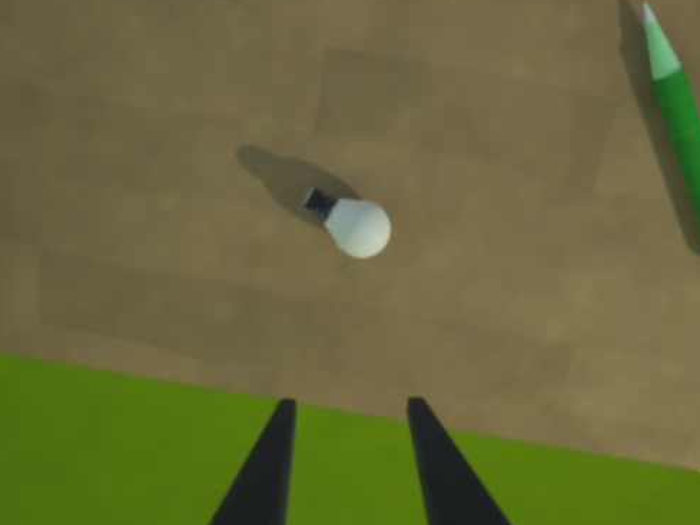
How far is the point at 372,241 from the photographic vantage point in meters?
0.27

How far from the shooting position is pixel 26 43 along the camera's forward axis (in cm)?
26.5

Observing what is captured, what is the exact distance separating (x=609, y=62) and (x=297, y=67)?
0.14 meters

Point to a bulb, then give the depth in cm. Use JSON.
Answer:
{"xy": [350, 222], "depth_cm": 26.6}

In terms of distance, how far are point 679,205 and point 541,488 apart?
20.07 inches

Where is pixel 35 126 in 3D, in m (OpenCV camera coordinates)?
(-0.151, -0.065, 0.276)

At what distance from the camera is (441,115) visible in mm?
275

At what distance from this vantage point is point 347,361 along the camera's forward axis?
0.31m

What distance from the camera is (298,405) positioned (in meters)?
0.77

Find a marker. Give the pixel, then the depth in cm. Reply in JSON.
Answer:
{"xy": [692, 149], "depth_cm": 26.8}

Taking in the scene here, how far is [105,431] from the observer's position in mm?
643

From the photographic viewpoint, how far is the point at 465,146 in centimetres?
28.0

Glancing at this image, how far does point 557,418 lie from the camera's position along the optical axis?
325 mm

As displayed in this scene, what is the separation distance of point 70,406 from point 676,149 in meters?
0.66

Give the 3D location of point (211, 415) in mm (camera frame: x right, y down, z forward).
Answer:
(-169, 186, 709)

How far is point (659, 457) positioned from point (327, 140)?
25.5 centimetres
